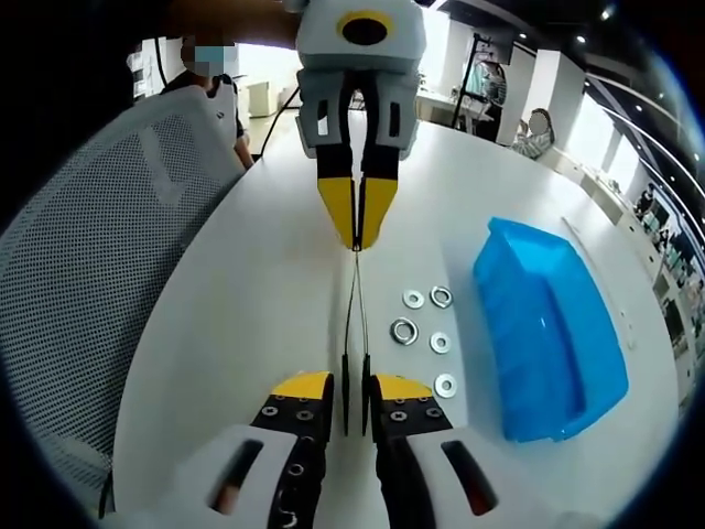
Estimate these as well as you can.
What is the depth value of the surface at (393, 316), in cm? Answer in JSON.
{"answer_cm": 15.6}
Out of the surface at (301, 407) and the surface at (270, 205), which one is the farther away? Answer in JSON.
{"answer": "surface at (270, 205)"}
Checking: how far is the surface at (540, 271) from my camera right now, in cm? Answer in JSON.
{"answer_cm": 18.9}
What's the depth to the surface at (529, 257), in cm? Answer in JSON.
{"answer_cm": 18.0}
